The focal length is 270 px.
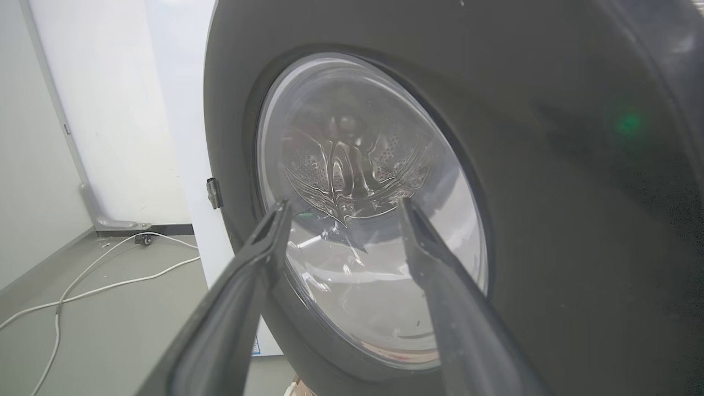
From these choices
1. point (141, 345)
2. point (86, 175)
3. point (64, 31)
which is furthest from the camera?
point (86, 175)

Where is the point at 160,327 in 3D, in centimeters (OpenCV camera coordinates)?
(-51.6, 37.4, 71.7)

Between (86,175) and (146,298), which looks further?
(86,175)

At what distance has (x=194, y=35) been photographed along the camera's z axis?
1.172 feet

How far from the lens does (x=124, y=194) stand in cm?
103.9

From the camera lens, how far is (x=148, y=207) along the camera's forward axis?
107.1cm

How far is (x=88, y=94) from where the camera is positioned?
877 millimetres

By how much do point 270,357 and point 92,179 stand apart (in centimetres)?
98.3

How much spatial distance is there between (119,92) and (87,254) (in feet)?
2.083

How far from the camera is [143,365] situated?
2.020ft

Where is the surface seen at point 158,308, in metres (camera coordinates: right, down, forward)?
(-0.563, 0.348, 0.776)

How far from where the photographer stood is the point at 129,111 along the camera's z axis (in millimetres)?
914

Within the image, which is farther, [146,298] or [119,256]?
[119,256]

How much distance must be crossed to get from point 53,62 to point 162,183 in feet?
1.676

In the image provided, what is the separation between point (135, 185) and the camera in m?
1.027

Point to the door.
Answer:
[550,192]

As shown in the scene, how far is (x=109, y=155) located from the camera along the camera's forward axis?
970 millimetres

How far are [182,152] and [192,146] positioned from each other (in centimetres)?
2.0
